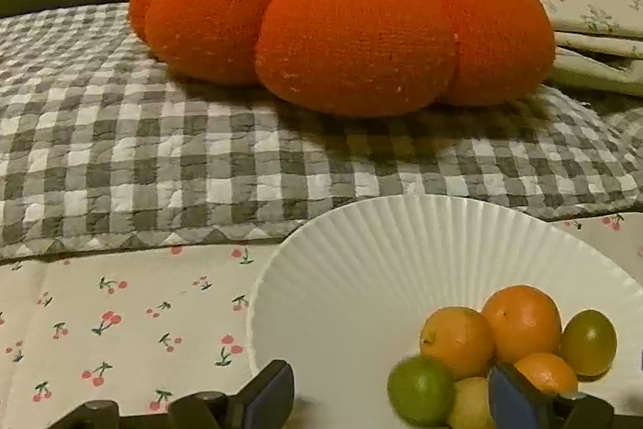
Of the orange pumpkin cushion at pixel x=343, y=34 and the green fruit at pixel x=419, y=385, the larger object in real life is the orange pumpkin cushion.
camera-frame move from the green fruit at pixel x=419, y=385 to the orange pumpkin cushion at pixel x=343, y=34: 0.040 meters to the left, 0.183 meters up and 0.086 meters forward
